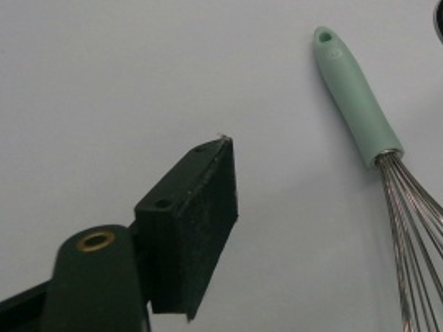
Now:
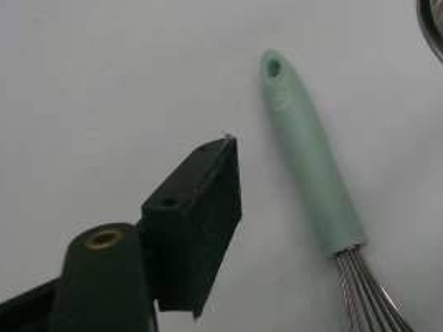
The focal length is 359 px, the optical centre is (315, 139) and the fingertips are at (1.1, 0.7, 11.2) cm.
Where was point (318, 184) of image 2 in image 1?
[361, 108]
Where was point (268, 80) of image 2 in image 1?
[320, 43]
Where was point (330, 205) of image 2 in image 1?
[371, 121]
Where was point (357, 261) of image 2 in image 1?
[398, 163]
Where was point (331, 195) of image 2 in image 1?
[372, 115]
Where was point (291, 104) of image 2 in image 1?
[342, 56]
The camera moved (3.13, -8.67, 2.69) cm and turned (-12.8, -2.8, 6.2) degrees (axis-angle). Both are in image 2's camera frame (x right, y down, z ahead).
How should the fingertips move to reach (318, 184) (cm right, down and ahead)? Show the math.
Match in image 1: (361, 108)
Lens distortion: small
With the camera's turn undone = (361, 108) rotated by (12.8, 2.8, -6.2) degrees = (373, 18)
Shift in y = 18 - 184 = -166 px
Pixels from centre = 18 - 139 = -121 px
Depth = (focal length * move down - pixels from centre * move ahead) / shift = (359 * (-8.67) - (-121) * 2.69) / (-166) = (-3112.53 - (-325.49)) / (-166) = -2787.04 / (-166) = 16.8 cm
Right of the camera = (x - centre x) * depth / focal length = (318 - 315) * 16.8 / 359 = 0.1 cm
Down from the camera = (y - centre y) * depth / focal length = (184 - 139) * 16.8 / 359 = 2.1 cm
Offset = (right, down, depth) - fingertips = (0.1, 2.1, 16.8) - (1.1, 0.7, 11.2) = (-1.0, 1.4, 5.6) cm
Between the fingers? no
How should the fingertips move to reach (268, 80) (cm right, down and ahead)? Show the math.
Match in image 1: (320, 43)
Lens distortion: small
With the camera's turn undone = (320, 43) rotated by (12.8, 2.8, -6.2) degrees = (323, -51)
Shift in y = -51 - 80 = -131 px
Pixels from centre = -51 - 139 = -190 px
Depth = (focal length * move down - pixels from centre * move ahead) / shift = (359 * (-8.67) - (-190) * 2.69) / (-131) = (-3112.53 - (-511.1)) / (-131) = -2601.43 / (-131) = 19.9 cm
Right of the camera = (x - centre x) * depth / focal length = (268 - 315) * 19.9 / 359 = -2.6 cm
Down from the camera = (y - centre y) * depth / focal length = (80 - 139) * 19.9 / 359 = -3.3 cm
Offset = (right, down, depth) - fingertips = (-2.6, -3.3, 19.9) - (1.1, 0.7, 11.2) = (-3.7, -4.0, 8.7) cm
Between the fingers? no
